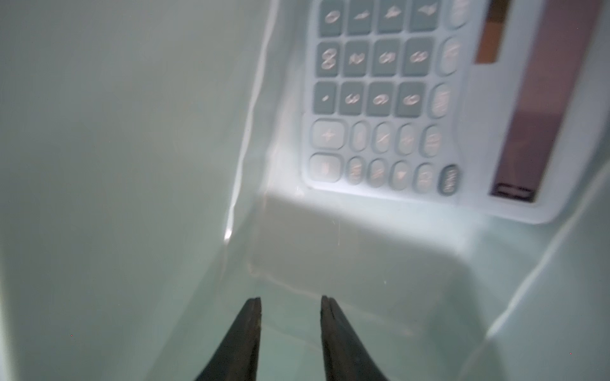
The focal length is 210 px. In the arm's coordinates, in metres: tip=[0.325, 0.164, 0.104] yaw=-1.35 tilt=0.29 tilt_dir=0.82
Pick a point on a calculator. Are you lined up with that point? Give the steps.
Calculator: pixel (386, 130)
Where the gripper would land: (311, 225)
Offset right in the image ~ 0.047 m
Offset up in the image ~ 0.074 m
Image right, in the arm's axes = (cos(yaw), sin(yaw)) = (cos(-1.35), sin(-1.35)) = (0.219, -0.976)
Image up, in the arm's axes = (-sin(yaw), cos(yaw)) = (0.976, 0.219)
Move = offset right * image right + offset up * image up = 0.047 * (0.219, -0.976) + 0.074 * (0.976, 0.219) = (0.083, -0.030) m
New position = tip + move = (0.325, 0.164) + (0.083, -0.030) = (0.408, 0.134) m
Length of the move = sqrt(0.083**2 + (-0.030)**2) = 0.088 m
Lined up (within 0.02 m)? 0.088 >= 0.02, so no
